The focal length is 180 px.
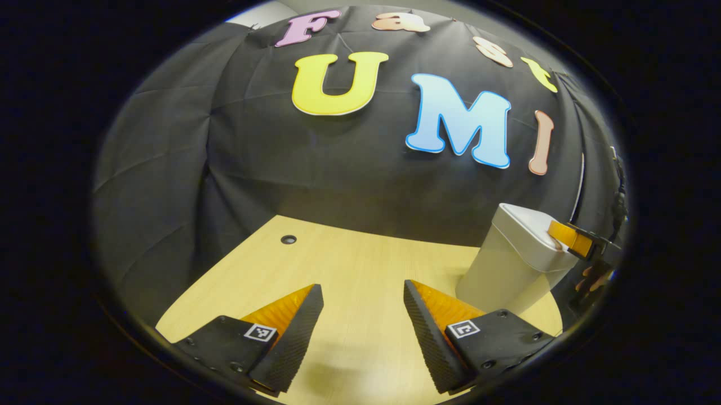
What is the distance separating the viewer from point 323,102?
1.639 feet

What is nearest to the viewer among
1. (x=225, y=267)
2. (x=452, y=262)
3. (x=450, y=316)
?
(x=450, y=316)

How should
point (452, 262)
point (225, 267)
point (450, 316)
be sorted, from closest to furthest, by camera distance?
point (450, 316), point (225, 267), point (452, 262)

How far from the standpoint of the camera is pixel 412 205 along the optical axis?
1.967 feet

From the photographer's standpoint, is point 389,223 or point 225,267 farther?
point 389,223

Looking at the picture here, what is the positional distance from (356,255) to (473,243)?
47.7 cm

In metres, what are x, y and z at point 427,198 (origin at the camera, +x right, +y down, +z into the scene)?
(0.232, -0.034, 0.583)

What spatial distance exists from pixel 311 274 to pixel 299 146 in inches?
19.02

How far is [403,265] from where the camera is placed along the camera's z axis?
1.853ft

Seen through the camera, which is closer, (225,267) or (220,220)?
(225,267)

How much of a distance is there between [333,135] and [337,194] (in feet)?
0.760

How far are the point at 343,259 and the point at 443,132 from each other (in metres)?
0.577

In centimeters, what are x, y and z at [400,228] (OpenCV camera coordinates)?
(14.6, 8.7, 63.5)

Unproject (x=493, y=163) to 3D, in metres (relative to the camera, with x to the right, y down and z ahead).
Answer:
(0.468, -0.171, 0.486)

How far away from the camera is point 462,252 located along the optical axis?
640 millimetres

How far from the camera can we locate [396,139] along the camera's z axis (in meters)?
0.531

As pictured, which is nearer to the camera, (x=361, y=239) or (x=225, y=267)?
(x=225, y=267)

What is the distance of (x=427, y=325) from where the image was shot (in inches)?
2.82

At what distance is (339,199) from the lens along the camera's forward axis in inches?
24.55

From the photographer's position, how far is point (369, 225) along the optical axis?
0.647 m

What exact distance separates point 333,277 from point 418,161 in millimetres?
489

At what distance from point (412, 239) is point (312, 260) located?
377 mm

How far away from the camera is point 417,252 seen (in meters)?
0.638
